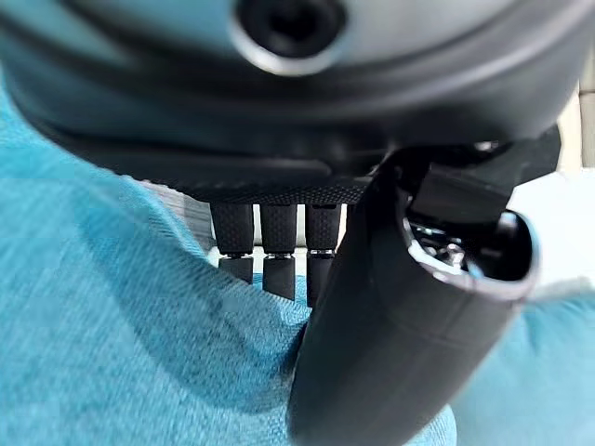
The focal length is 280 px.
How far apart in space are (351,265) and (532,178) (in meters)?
0.05

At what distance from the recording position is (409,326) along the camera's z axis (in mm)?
61

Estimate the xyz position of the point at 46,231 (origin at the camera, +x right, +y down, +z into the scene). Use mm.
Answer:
(-90, -1, 95)

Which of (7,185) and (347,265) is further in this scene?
(7,185)

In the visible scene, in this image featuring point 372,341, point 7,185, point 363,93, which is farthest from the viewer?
point 7,185

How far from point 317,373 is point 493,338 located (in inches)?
1.82

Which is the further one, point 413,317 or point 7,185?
point 7,185

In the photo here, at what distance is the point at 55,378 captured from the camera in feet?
0.28

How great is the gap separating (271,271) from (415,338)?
0.09m

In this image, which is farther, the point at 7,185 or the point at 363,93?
the point at 7,185

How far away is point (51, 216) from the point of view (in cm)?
9.8

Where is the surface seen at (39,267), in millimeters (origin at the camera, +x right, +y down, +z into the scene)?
(-88, 11, 91)

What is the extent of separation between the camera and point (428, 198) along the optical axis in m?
0.06

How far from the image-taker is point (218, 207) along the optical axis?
0.11 m

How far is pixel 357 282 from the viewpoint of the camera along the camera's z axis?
0.07 m

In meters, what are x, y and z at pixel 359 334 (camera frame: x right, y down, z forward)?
(0.012, 0.024, 0.069)

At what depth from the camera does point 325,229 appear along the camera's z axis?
130mm

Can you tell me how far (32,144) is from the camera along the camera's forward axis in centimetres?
10.6

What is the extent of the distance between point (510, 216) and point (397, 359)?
0.04 metres

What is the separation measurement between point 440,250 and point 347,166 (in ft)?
0.09

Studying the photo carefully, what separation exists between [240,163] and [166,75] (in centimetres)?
2.0

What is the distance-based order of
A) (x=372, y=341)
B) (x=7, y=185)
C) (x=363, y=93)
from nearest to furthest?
(x=363, y=93) → (x=372, y=341) → (x=7, y=185)

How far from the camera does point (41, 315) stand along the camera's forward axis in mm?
87
